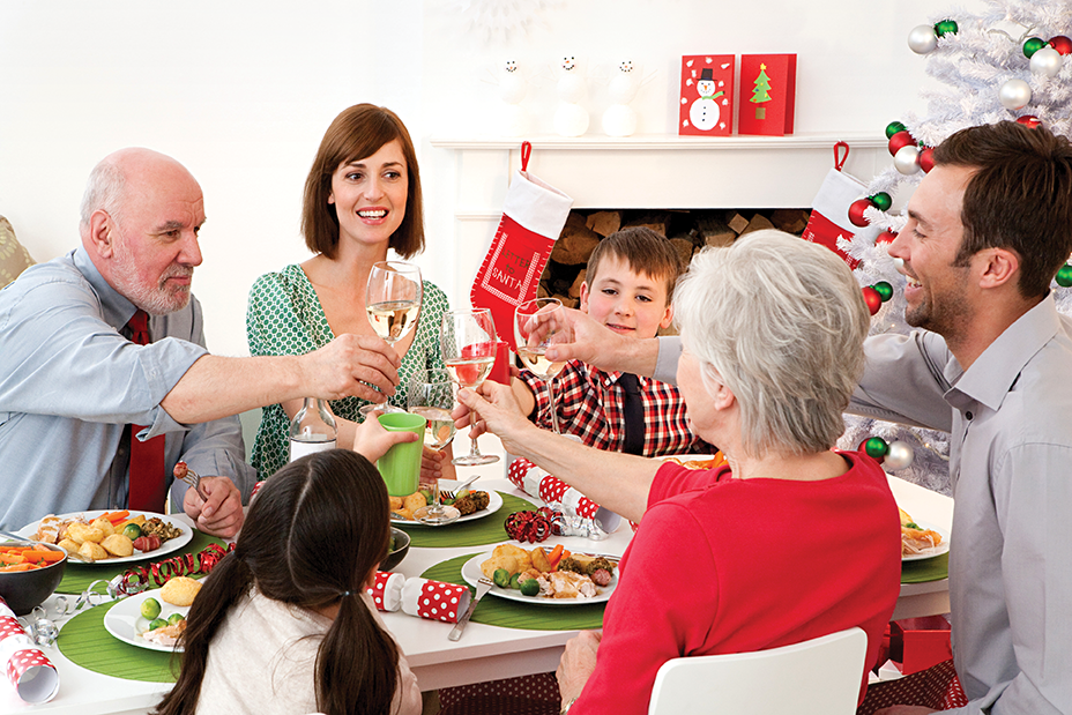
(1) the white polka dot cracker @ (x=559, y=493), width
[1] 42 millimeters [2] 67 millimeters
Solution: [1] 42 millimeters
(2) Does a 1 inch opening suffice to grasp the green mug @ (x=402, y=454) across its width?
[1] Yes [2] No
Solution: [2] No
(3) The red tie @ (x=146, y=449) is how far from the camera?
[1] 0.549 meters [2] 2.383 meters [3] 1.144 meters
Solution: [2] 2.383 meters
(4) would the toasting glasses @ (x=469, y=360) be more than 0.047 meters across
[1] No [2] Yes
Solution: [2] Yes
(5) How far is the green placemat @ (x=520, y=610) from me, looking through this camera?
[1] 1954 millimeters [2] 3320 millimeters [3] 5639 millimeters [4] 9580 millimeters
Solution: [1] 1954 millimeters
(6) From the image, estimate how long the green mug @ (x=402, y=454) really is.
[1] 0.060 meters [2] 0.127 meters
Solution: [2] 0.127 meters
